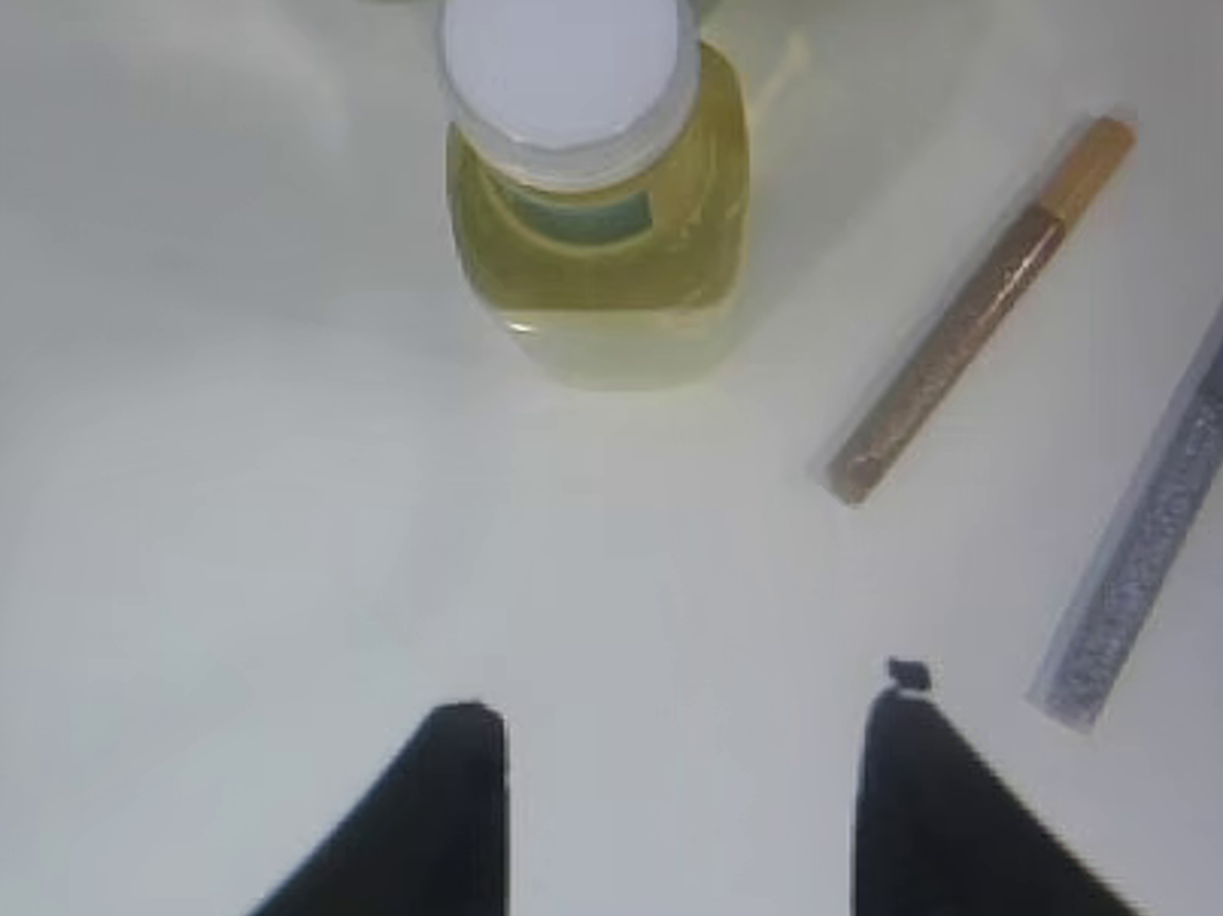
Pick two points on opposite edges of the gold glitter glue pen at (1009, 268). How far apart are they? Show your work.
Physical size ≈ 13.1 cm
Edge pixels: (838, 493), (1122, 121)
Size in pixels = √((1122 − 838)² + (493 − 121)²) = 468 px
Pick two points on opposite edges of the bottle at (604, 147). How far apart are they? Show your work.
Physical size ≈ 5.7 cm
Edge pixels: (450, 159), (743, 137)
Size in pixels = √((743 − 450)² + (159 − 137)²) = 294 px
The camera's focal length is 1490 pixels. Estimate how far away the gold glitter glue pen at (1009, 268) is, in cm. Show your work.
Depth = focal length × physical size ÷ size in pixels = 1490 × 13.1 ÷ 468 = 41.7 cm
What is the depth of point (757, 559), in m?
0.417
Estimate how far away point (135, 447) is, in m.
0.427
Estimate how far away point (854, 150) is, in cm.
42.9
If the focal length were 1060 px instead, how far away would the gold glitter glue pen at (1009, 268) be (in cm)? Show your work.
Depth = focal length × physical size ÷ size in pixels = 1060 × 13.1 ÷ 468 = 29.7 cm
